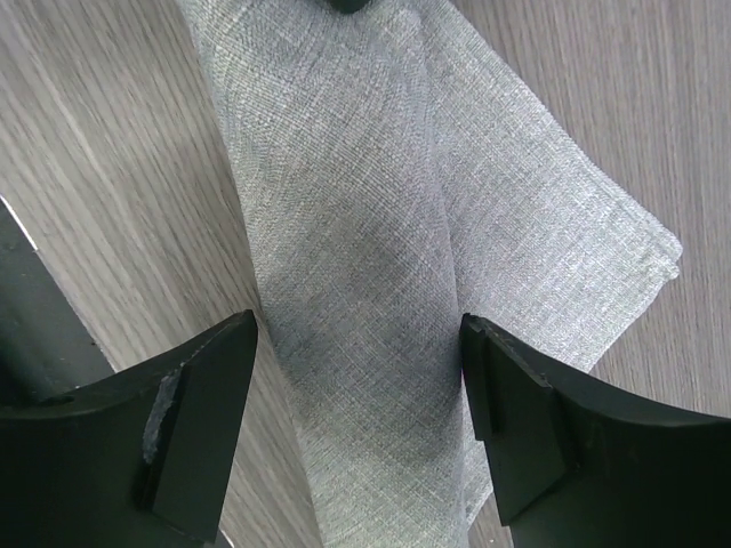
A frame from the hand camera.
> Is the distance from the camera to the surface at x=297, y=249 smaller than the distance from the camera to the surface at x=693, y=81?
yes
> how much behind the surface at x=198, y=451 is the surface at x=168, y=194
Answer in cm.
4.0
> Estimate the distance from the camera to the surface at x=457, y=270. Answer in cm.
16.8
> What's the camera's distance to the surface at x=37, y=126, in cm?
12.7
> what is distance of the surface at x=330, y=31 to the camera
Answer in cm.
11.5
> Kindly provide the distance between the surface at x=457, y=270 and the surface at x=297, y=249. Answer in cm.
6.7
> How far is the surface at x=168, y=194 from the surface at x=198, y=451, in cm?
8.0
